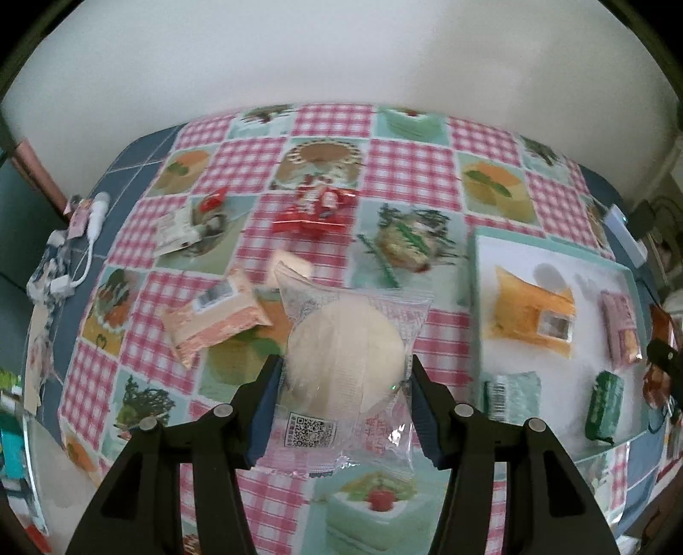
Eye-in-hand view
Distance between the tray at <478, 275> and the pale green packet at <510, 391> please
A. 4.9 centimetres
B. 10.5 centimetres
B
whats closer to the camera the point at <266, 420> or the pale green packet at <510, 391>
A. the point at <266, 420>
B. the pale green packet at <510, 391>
A
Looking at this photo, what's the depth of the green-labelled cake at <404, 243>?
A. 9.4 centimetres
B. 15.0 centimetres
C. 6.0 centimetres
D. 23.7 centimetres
D
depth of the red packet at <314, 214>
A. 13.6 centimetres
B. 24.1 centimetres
B
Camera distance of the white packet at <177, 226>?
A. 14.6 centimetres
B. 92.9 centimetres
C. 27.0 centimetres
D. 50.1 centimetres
C
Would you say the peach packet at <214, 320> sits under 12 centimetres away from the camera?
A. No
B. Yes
A
